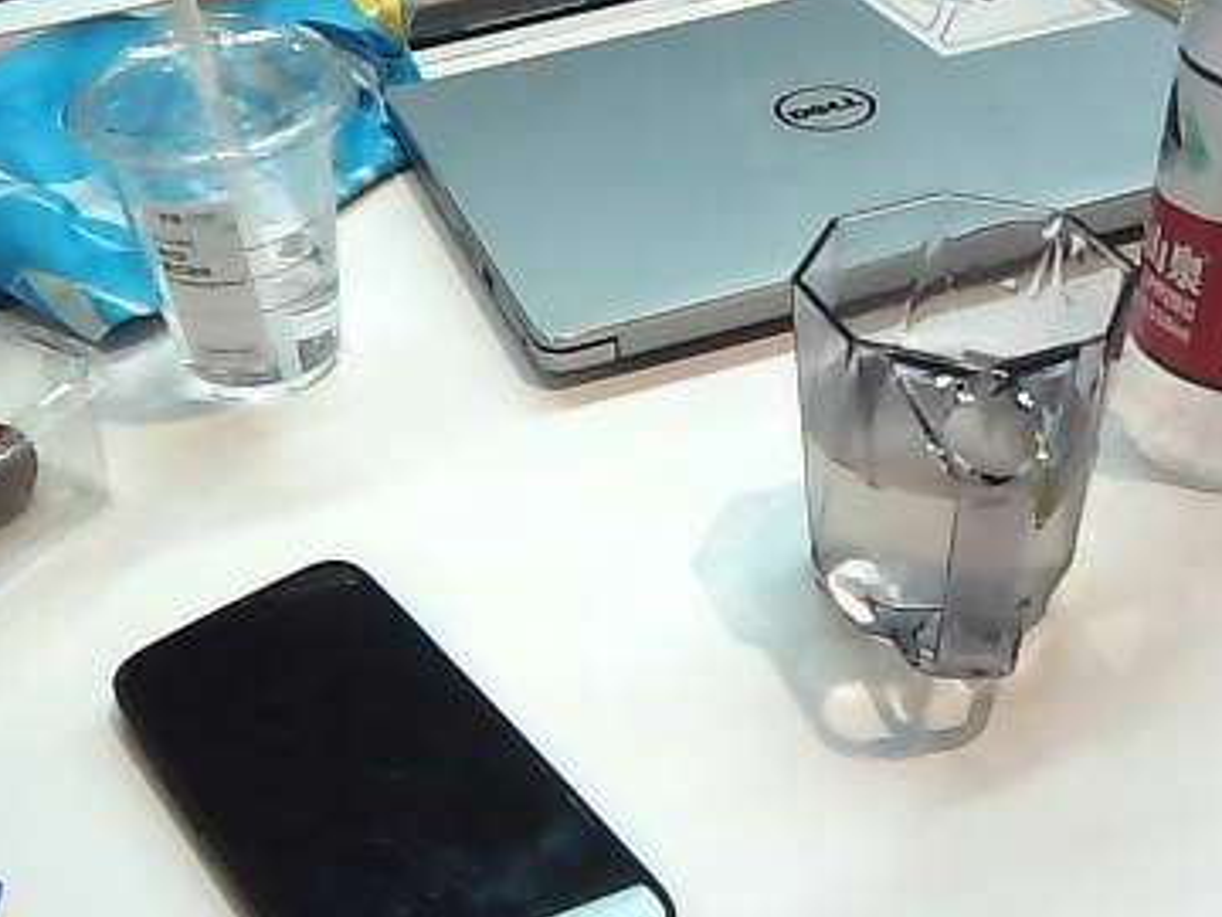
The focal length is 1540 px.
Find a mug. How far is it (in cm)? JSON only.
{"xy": [952, 436], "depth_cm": 35.0}
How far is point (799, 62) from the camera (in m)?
0.664
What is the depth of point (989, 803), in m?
0.379
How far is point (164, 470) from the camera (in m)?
0.521
